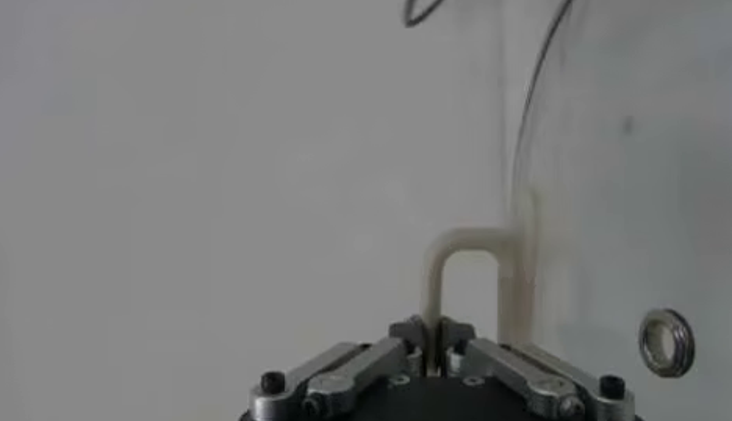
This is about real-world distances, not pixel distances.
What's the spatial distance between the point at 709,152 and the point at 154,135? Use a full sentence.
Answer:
The direct distance between the point at 709,152 and the point at 154,135 works out to 51.2 centimetres.
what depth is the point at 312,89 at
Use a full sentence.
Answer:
The range from the camera to the point at 312,89 is 56.2 centimetres.
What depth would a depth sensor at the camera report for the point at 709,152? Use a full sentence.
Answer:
The estimated depth of the point at 709,152 from the camera is 22.0 centimetres.
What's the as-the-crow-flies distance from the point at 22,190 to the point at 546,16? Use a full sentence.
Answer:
distance from the point at 22,190 to the point at 546,16 is roughly 55.0 centimetres
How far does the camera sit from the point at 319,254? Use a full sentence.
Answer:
Measured from the camera, the point at 319,254 is 57.8 centimetres away.
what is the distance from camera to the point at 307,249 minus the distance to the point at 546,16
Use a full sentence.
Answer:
The point at 307,249 is farther from the camera than the point at 546,16 by 15.8 centimetres.
